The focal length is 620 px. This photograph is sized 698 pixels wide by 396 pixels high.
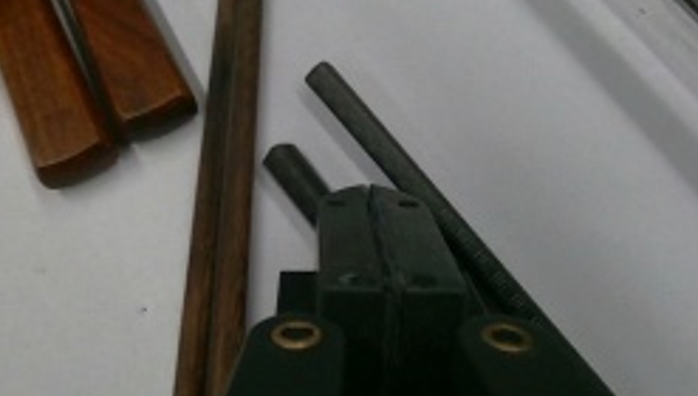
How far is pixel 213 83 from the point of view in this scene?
0.127 meters

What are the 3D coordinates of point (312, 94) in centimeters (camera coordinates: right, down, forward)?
(-0.8, -2.2, 12.9)

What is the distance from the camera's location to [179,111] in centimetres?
12.1

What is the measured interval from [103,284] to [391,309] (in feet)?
0.218

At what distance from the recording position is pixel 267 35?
0.135 metres

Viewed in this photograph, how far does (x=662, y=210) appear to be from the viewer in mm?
122

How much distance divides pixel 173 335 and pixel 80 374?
18mm

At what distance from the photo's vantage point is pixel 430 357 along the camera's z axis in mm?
72

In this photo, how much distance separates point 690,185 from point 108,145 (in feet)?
0.373

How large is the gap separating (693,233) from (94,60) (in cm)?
12.2

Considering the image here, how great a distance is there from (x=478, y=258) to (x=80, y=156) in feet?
0.250

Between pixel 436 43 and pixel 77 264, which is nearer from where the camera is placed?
pixel 77 264

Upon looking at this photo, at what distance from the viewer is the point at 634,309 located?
11.4 cm

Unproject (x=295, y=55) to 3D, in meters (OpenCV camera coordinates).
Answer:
(-0.012, -0.031, 0.133)

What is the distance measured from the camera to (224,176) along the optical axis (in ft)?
0.389

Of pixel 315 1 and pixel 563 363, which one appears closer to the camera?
pixel 563 363

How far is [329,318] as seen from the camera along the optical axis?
0.071 meters

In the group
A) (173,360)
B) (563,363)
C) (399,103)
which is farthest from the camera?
(399,103)

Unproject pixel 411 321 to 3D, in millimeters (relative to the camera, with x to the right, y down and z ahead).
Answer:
(7, 14, 71)

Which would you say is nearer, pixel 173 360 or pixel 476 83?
pixel 173 360

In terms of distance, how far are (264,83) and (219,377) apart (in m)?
0.062

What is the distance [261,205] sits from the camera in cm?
12.0

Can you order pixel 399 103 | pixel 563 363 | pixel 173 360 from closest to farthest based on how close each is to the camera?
pixel 563 363 → pixel 173 360 → pixel 399 103
